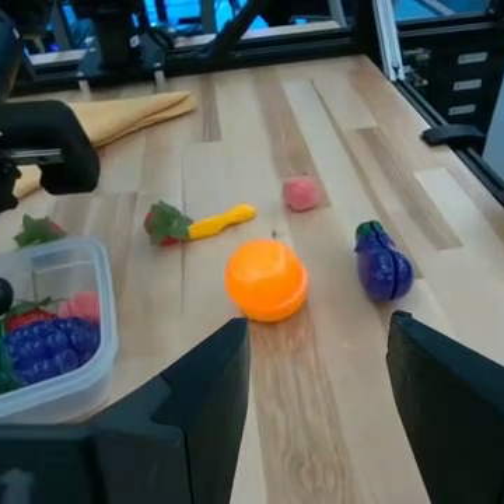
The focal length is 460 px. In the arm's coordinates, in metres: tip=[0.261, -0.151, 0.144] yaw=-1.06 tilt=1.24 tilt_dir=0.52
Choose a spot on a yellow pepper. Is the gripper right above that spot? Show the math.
Yellow pepper: at (207, 226)
Spot straight below the gripper: below the image
Gap right in the image ≈ -0.068 m
Gap up in the image ≈ 0.238 m
Image right, in the arm's axes = (cos(yaw), sin(yaw)) = (cos(-1.06), sin(-1.06)) = (0.489, -0.872)
Image up, in the arm's axes = (-sin(yaw), cos(yaw)) = (0.872, 0.489)
Move = gap right × image right + gap up × image up = -0.068 × (0.489, -0.872) + 0.238 × (0.872, 0.489) = (0.174, 0.176) m
Target = tip + move = (0.261, -0.151) + (0.174, 0.176) = (0.435, 0.025) m
Distance to move = √(0.174² + 0.176²) = 0.247 m
Lined up (within 0.02 m)? 0.247 ≥ 0.02, so no
